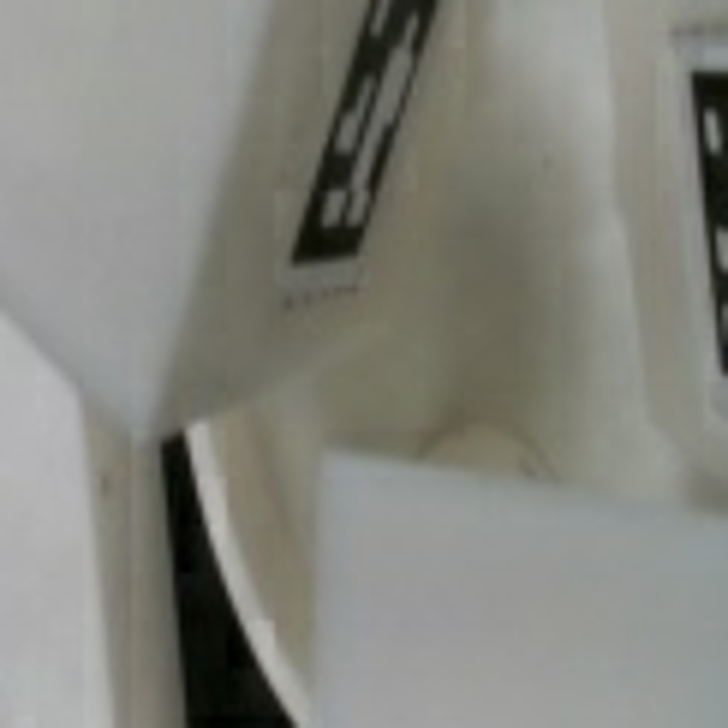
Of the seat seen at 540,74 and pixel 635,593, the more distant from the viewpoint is the seat seen at 540,74.
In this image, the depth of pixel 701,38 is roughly 4.1 inches.
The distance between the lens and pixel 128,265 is 2.9 inches.
